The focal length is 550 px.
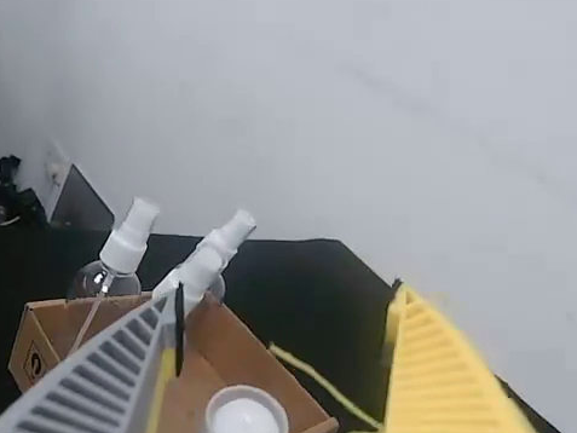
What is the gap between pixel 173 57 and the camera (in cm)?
108.2

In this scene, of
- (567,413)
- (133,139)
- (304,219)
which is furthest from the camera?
(133,139)

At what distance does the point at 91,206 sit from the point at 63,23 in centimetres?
47.7

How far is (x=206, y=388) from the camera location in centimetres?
43.5

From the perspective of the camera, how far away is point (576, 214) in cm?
62.4

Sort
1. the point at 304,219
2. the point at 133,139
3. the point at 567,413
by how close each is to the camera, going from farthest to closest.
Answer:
the point at 133,139 → the point at 304,219 → the point at 567,413

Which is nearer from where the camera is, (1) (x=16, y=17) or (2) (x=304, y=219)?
(2) (x=304, y=219)

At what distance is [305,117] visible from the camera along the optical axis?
86.0 cm

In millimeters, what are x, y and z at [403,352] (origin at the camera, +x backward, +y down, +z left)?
(-106, 26, -21)

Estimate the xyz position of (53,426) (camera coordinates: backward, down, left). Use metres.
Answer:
(-0.082, 0.032, 0.036)

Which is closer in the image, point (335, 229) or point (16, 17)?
point (335, 229)

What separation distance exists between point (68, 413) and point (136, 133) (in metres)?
1.166

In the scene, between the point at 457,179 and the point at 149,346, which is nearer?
the point at 149,346

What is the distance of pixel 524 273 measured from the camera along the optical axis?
26.03 inches

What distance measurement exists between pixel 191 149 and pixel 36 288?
0.632 metres

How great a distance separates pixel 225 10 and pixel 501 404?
973 millimetres

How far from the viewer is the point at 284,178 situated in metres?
0.902

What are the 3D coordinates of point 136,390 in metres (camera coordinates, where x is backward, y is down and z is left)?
(-0.094, 0.030, 0.026)

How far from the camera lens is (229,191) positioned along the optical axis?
39.31 inches

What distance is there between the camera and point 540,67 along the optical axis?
2.119ft

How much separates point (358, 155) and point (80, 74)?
85.8 centimetres

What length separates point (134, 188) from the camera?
121.1cm

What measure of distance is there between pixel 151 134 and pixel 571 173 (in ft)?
2.638
